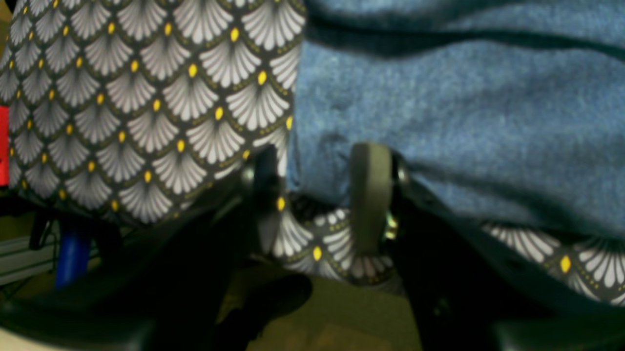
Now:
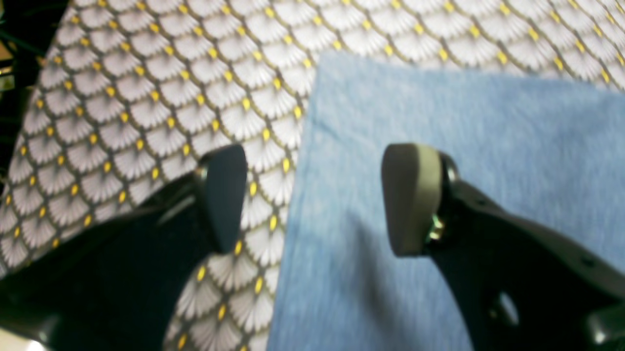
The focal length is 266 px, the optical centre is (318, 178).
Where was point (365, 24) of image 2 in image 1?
out of view
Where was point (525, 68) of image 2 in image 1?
out of view
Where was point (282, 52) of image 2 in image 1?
out of view
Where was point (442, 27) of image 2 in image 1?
out of view
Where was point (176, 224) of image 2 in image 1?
on the gripper
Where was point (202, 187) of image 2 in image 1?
on the gripper
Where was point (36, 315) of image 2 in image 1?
on the gripper
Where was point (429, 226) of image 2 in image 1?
on the gripper
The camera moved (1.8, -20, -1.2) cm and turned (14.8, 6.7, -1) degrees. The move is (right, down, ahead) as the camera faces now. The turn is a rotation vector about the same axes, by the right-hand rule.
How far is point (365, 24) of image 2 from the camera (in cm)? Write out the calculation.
Same point in image 1: out of view, so can't triangulate
Estimated depth ~ 20.5 cm
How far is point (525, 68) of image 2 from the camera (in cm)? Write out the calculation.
Same point in image 1: out of view, so can't triangulate
Estimated depth ~ 18.1 cm
